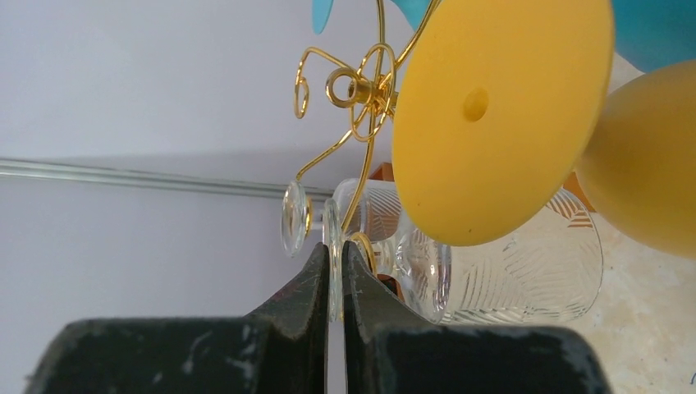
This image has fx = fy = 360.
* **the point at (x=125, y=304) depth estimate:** 77.9cm
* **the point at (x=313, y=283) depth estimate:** 9.6cm
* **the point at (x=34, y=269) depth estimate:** 73.9cm
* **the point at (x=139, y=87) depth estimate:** 53.6cm
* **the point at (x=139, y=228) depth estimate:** 82.8cm
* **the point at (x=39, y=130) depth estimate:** 64.4cm
